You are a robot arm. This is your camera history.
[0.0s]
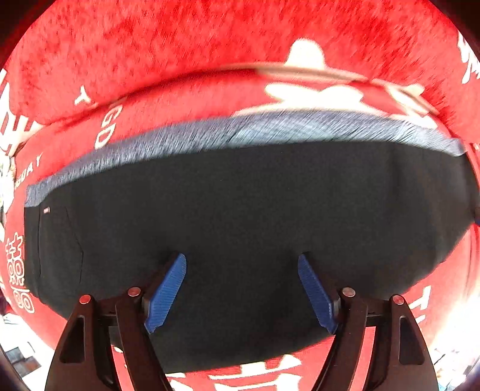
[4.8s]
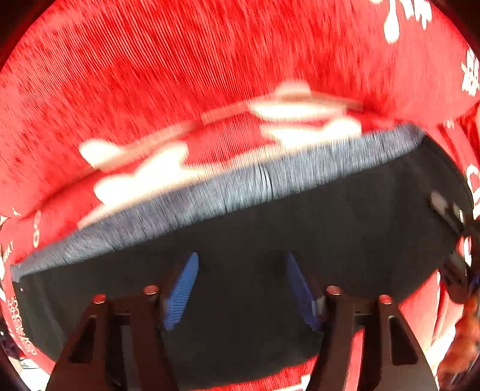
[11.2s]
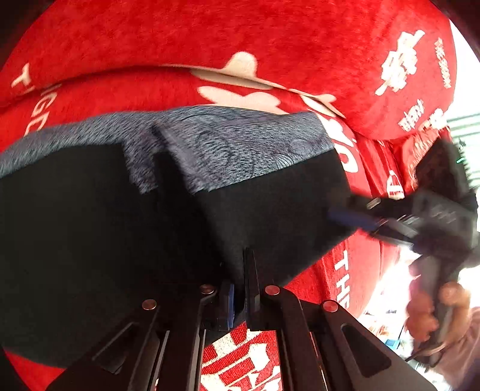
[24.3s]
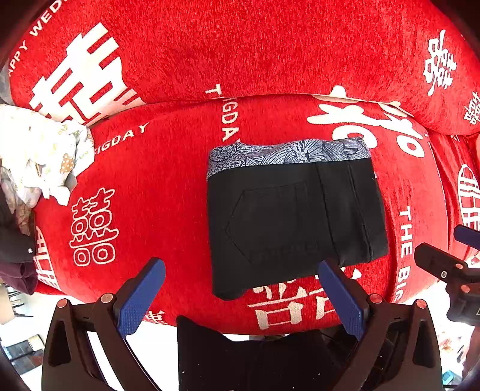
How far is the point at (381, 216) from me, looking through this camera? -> 22.0 cm.
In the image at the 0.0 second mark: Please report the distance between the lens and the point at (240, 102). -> 18.9 cm.
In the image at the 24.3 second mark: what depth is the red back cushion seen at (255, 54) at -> 24.3 cm.
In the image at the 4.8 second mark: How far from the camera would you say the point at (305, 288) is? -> 8.2 cm.
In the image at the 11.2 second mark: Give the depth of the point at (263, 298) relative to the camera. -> 7.9 cm.
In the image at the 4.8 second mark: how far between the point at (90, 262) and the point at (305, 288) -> 25.9 cm.
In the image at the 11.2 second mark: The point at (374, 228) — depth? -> 14.4 cm.
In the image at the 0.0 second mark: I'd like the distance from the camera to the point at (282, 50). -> 15.3 cm.
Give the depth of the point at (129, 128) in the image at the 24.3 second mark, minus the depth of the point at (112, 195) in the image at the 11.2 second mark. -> 26.7 cm.
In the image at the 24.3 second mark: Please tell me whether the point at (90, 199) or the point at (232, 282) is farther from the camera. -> The point at (90, 199).
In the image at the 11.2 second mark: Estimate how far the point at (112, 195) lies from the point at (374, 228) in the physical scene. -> 22.8 cm.
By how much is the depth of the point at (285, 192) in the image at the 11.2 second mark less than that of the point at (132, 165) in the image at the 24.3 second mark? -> 19.7 cm.
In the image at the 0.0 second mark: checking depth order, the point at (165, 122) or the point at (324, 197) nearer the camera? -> The point at (324, 197).
